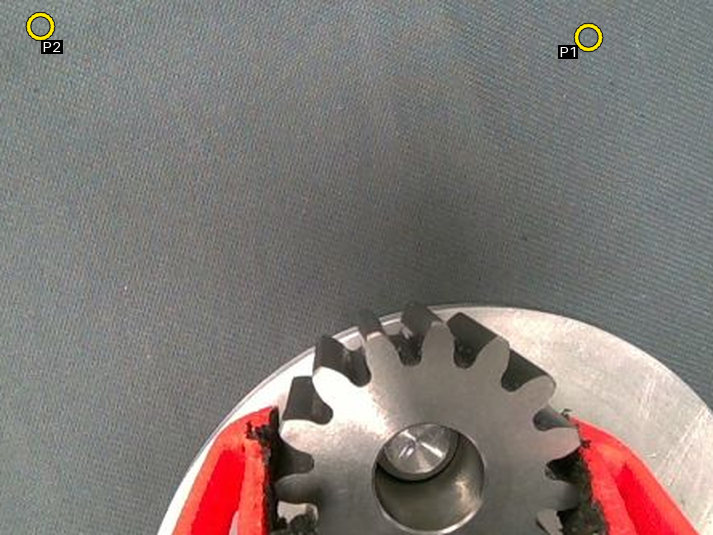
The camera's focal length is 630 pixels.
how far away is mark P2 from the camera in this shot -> Roughly 12.4 cm.
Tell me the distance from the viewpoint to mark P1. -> Roughly 13.7 cm.
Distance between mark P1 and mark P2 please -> Roughly 11.3 cm.
